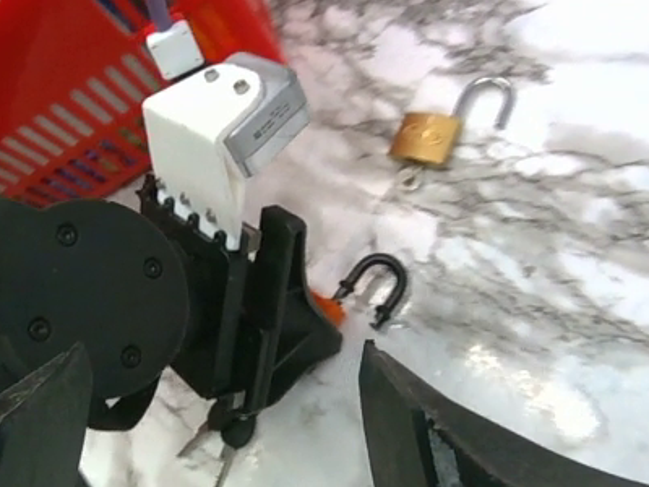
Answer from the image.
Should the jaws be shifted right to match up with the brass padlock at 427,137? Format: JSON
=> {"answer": true}
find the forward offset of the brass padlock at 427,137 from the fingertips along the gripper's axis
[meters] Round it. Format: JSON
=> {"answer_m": 0.23}
